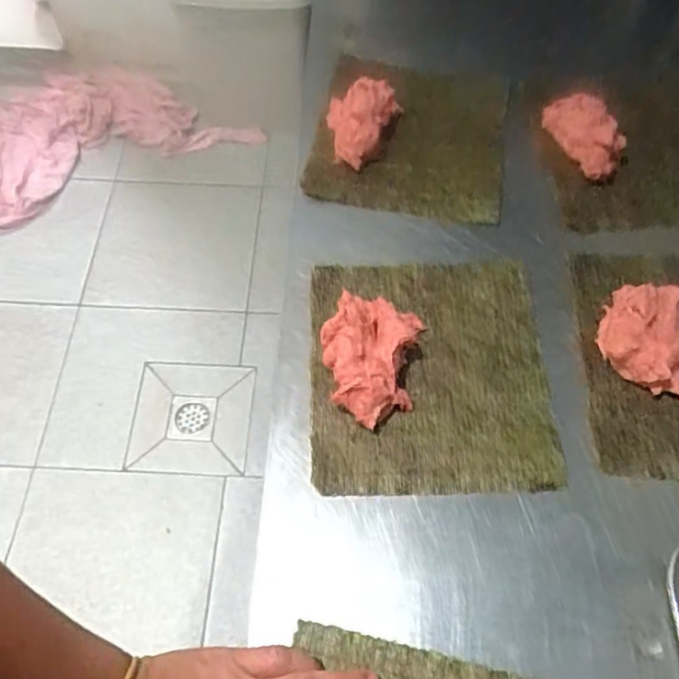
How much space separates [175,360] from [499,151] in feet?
3.292

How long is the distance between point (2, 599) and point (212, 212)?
1433 millimetres

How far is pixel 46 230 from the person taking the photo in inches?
62.06

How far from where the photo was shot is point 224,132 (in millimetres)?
1713

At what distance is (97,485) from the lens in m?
1.305

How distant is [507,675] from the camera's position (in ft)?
1.312

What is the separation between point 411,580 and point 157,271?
1321mm

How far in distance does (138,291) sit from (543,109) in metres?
1.159

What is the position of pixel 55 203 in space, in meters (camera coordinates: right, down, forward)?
(-0.722, -0.345, 1.602)

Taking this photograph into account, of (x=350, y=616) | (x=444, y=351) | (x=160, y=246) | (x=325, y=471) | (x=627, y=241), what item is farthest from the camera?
(x=160, y=246)

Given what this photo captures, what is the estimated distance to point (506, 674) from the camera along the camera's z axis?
0.400 m

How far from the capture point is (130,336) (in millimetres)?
1480

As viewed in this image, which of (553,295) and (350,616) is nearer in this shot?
(350,616)

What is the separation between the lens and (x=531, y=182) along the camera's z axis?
1.951ft

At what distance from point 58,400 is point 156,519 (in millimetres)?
367

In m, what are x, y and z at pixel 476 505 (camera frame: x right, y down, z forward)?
(0.097, 0.118, 0.448)

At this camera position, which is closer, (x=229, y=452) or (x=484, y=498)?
(x=484, y=498)

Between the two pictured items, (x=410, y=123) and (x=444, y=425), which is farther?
(x=410, y=123)

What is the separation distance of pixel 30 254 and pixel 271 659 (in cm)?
144.4

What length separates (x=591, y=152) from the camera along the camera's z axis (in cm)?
60.5

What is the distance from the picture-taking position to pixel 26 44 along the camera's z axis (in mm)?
1798

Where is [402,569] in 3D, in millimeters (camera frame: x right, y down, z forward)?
(43, 158, 431)

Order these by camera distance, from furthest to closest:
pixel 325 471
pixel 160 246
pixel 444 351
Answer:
pixel 160 246 → pixel 444 351 → pixel 325 471
